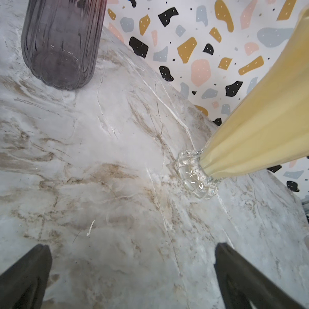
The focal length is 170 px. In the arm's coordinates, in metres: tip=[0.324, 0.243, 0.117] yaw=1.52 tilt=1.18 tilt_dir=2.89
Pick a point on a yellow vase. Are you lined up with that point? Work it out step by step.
Yellow vase: pixel (290, 107)
Going straight down, the gripper lands at: (85, 273)
Offset right in the picture ≈ 0.139 m
Offset up in the picture ≈ 0.122 m
Picture right, in the arm's axes = (cos(yaw), sin(yaw)) = (cos(1.52), sin(1.52)) = (0.051, 0.999)
Picture up, in the arm's axes = (-sin(yaw), cos(yaw)) = (-0.999, 0.051)
Move = offset right × picture right + offset up × picture up = 0.139 × (0.051, 0.999) + 0.122 × (-0.999, 0.051) = (-0.115, 0.145) m
Target = tip + move = (0.324, 0.243) + (-0.115, 0.145) = (0.209, 0.388) m
Distance to move = √((-0.115)² + 0.145²) = 0.185 m
Lined up (within 0.02 m)? 0.185 ≥ 0.02, so no
